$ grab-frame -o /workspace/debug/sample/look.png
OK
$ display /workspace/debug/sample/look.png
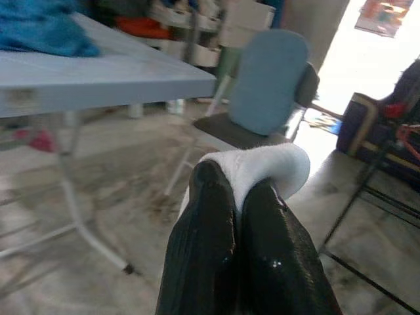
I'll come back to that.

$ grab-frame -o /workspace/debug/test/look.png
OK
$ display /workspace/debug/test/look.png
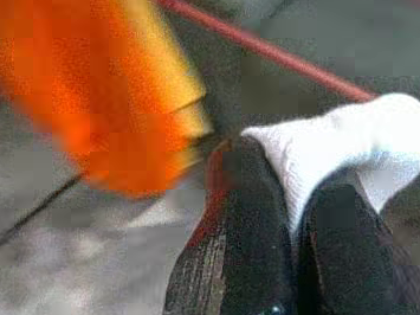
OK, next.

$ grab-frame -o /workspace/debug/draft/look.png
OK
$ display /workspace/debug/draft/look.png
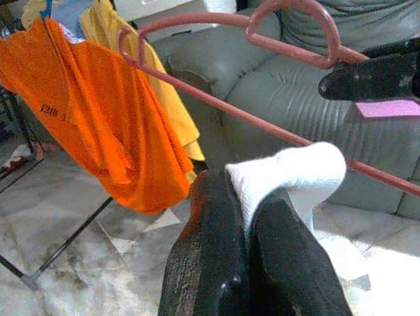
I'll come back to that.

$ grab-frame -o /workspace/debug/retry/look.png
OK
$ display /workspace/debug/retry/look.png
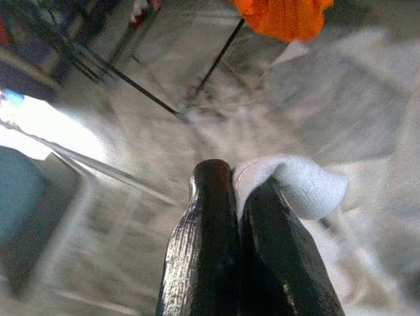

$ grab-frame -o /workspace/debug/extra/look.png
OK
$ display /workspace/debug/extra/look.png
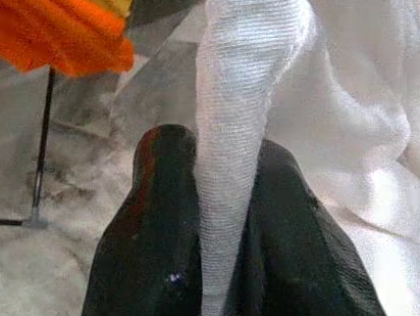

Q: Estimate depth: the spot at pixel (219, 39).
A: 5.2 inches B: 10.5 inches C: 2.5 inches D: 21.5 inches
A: C
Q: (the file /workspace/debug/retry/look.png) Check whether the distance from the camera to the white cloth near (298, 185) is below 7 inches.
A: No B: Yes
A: B
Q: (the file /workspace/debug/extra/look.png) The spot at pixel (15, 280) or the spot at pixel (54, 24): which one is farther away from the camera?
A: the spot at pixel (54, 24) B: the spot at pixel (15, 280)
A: B
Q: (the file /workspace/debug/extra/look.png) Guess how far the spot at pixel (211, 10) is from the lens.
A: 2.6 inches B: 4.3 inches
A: A
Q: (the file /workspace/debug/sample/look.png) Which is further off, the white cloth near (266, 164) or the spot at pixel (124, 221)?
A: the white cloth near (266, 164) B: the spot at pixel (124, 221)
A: B
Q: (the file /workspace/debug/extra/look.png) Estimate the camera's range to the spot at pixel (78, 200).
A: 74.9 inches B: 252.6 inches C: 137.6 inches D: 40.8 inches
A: D
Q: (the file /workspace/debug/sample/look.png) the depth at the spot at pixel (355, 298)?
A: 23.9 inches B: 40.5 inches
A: B
